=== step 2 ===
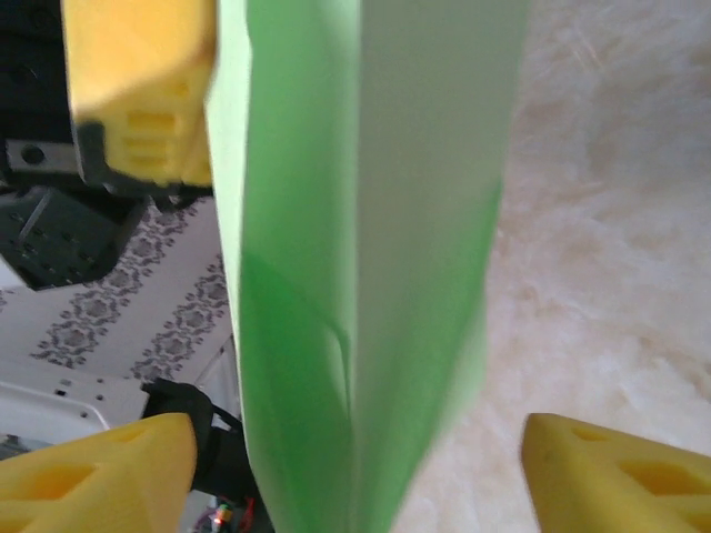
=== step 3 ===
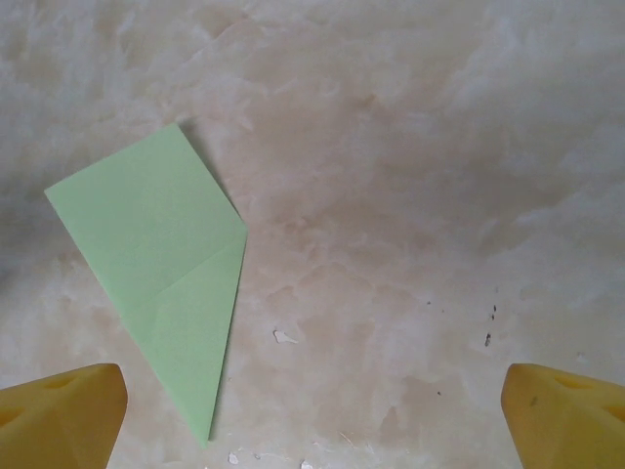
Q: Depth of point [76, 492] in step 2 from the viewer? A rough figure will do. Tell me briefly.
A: About 6 centimetres.
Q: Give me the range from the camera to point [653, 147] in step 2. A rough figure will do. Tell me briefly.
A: About 33 centimetres.
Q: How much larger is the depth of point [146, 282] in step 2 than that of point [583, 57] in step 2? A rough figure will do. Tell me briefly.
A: About 22 centimetres.
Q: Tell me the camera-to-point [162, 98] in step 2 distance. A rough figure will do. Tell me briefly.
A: 8 centimetres, roughly.
